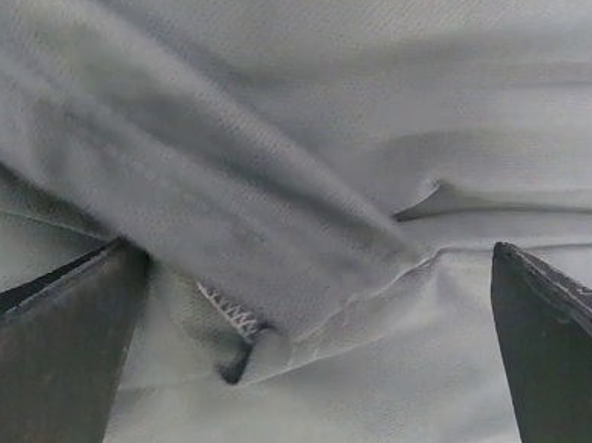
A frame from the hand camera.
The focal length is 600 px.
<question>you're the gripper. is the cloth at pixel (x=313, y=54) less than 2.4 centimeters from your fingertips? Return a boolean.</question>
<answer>False</answer>
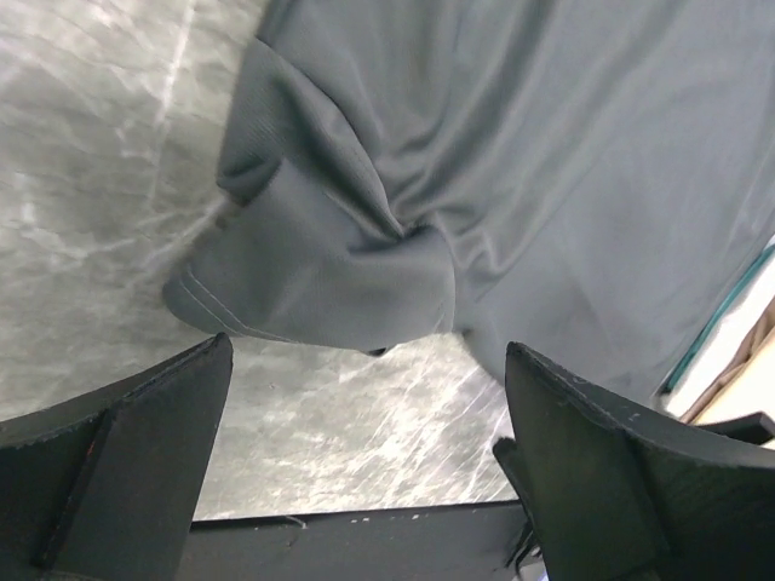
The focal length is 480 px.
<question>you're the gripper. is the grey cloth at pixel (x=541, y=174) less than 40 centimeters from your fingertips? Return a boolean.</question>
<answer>True</answer>
